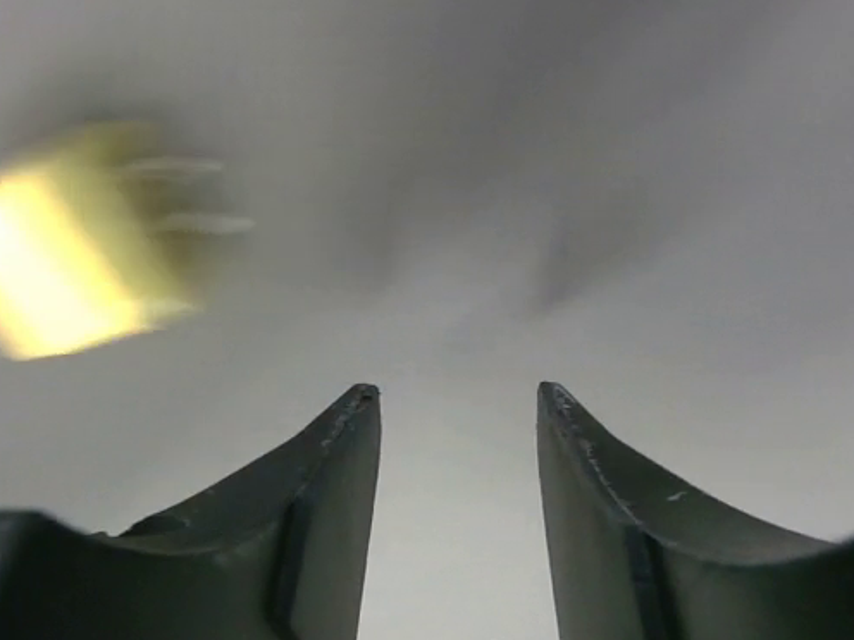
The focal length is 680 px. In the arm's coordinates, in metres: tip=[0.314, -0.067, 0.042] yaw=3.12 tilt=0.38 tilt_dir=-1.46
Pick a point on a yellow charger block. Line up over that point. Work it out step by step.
Yellow charger block: pixel (47, 253)
Going straight down, the gripper lands at: (462, 330)
Gap right in the image ~ -0.092 m
Gap up in the image ~ 0.029 m
Image right, in the arm's axes = (cos(yaw), sin(yaw)) = (cos(3.12), sin(3.12)) = (-1.000, 0.022)
Image up, in the arm's axes = (-sin(yaw), cos(yaw)) = (-0.022, -1.000)
Move = gap right * image right + gap up * image up = -0.092 * (-1.000, 0.022) + 0.029 * (-0.022, -1.000) = (0.091, -0.031) m
Target = tip + move = (0.314, -0.067) + (0.091, -0.031) = (0.405, -0.098) m
Length of the move = sqrt(0.091**2 + (-0.031)**2) = 0.096 m
Lined up to begin with (within 0.02 m)? 0.096 >= 0.02, so no
